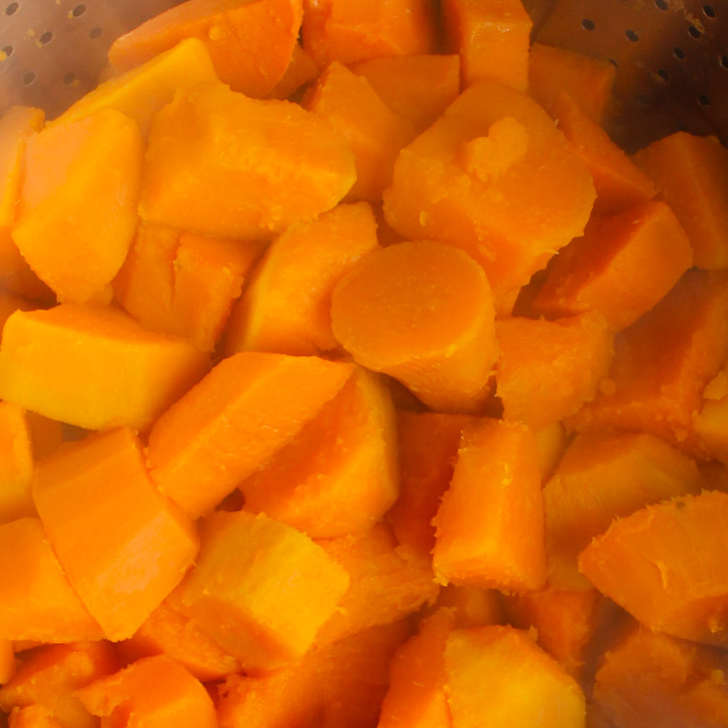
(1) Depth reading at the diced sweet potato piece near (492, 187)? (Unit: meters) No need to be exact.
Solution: 0.34 m
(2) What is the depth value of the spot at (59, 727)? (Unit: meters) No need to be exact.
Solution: 0.35 m
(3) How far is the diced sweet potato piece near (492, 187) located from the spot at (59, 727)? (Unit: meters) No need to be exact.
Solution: 0.16 m
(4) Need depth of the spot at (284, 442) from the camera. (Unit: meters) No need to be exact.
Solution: 0.35 m
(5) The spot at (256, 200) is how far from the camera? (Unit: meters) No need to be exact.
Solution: 0.34 m
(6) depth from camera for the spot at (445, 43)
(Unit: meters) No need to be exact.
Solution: 0.38 m
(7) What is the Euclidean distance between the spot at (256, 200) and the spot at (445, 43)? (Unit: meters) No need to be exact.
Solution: 0.07 m
